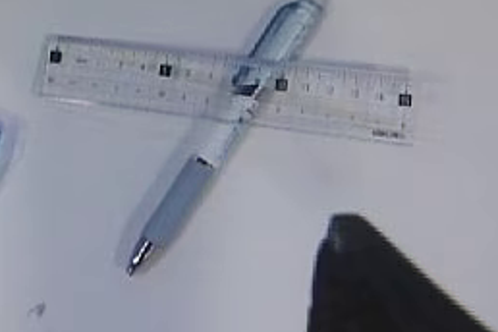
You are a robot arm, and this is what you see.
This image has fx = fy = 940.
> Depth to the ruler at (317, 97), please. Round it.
~15in.
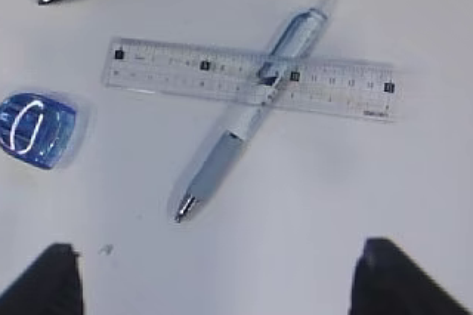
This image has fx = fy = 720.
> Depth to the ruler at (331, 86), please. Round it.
~16in.
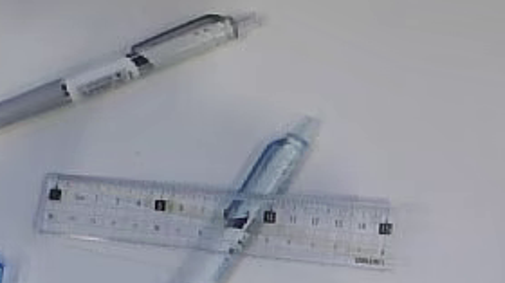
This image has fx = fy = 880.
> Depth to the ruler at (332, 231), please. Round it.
~15in.
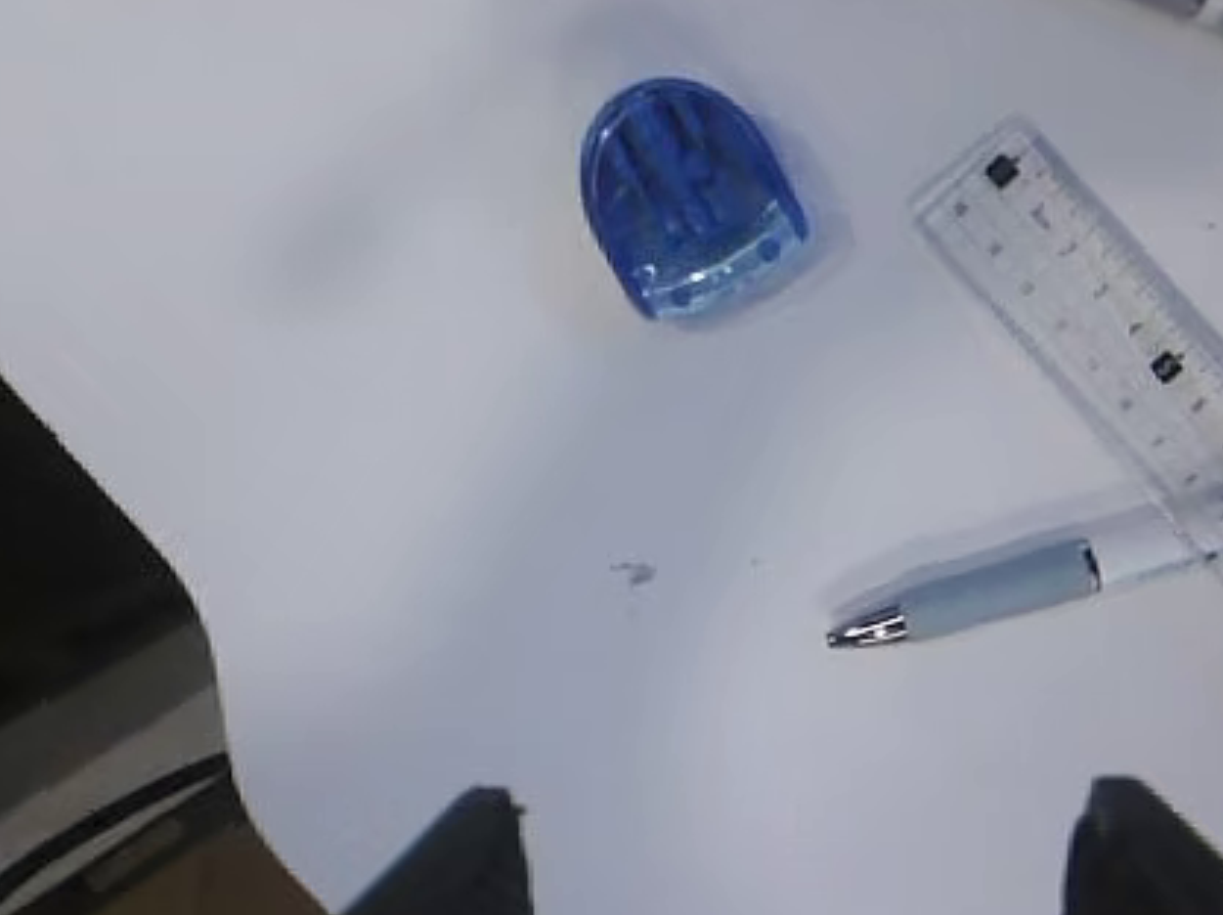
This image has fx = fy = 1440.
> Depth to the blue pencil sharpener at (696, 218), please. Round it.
~10in.
